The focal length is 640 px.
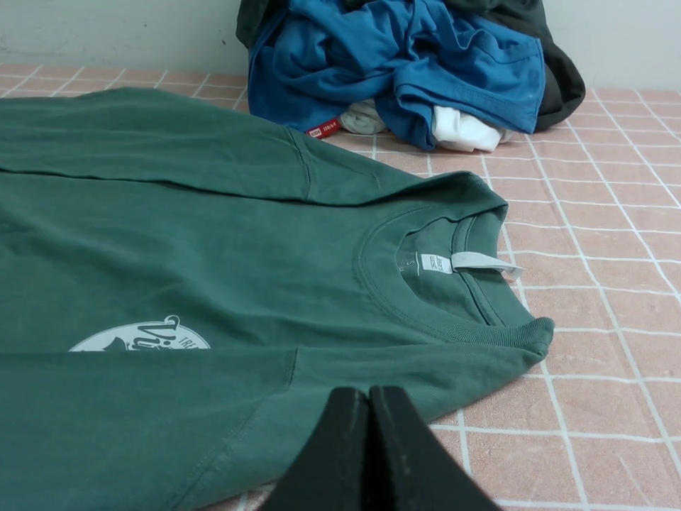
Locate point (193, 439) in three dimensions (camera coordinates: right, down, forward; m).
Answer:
(-0.067, 0.084, 0.294)

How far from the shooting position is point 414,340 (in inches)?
14.18

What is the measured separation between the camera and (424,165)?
557 mm

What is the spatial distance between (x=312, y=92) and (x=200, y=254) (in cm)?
20.9

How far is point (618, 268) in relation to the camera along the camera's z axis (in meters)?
0.43

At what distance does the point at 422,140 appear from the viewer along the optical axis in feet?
1.85

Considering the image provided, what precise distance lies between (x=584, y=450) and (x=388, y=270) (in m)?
0.17

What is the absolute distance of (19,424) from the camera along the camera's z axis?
317 millimetres

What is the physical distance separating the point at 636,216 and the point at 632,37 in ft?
0.98

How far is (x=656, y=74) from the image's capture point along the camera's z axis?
0.71 metres

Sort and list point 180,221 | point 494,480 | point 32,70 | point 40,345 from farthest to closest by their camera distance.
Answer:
point 32,70, point 180,221, point 40,345, point 494,480

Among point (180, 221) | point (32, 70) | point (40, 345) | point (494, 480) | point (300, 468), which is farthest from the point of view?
point (32, 70)

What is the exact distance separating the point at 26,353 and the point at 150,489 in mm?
127

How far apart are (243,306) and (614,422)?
214 millimetres

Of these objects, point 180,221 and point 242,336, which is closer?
point 242,336

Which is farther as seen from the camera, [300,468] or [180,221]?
[180,221]

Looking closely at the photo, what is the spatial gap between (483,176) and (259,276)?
8.96 inches

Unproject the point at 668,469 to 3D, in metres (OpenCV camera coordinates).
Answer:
(0.151, 0.099, 0.295)

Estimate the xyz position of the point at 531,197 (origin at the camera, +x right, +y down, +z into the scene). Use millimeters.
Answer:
(152, -46, 512)

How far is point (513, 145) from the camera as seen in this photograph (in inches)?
23.49

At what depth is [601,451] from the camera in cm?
30.3

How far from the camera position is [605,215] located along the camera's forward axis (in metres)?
0.49
